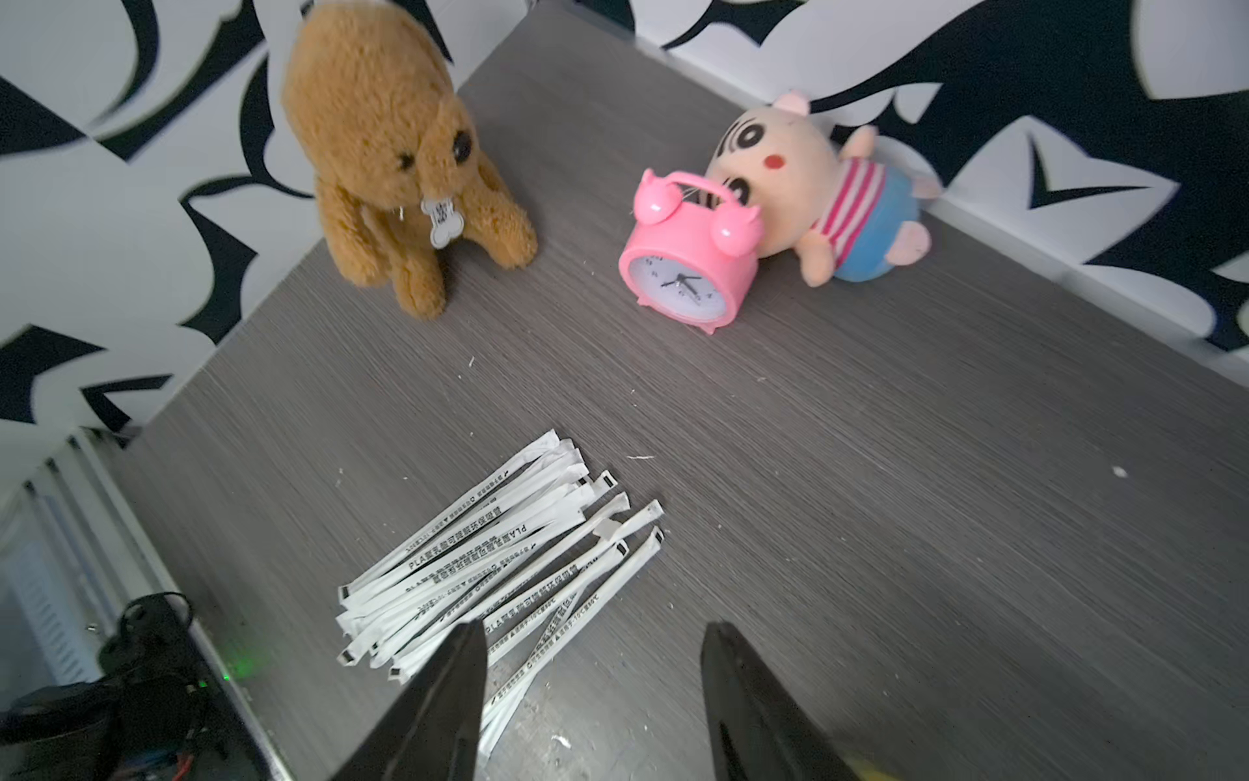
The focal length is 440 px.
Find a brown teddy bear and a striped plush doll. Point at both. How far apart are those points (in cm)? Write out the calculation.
Brown teddy bear: at (410, 185), depth ≈ 30.9 cm
Striped plush doll: at (839, 204), depth ≈ 32.9 cm
Gap across the image ≈ 31.4 cm
Depth gap = 32.9 - 30.9 = 2.0 cm
Straight-line distance = √(gap across the image² + depth gap²) = √(31.4² + 2.0²) = 31.5 cm
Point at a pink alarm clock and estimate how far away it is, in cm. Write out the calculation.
Position in the image: (687, 261)
Edges: (635, 227), (754, 275)
Span in the image = √((754 - 635)² + (275 - 227)²) = 128 px
Physical span ≈ 9.3 cm
Depth = focal length · physical span / span in the image = 440 · 9.3 / 128 = 32.0 cm
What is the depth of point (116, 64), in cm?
34.9
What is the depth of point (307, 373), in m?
0.454
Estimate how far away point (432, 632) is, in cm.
36.6
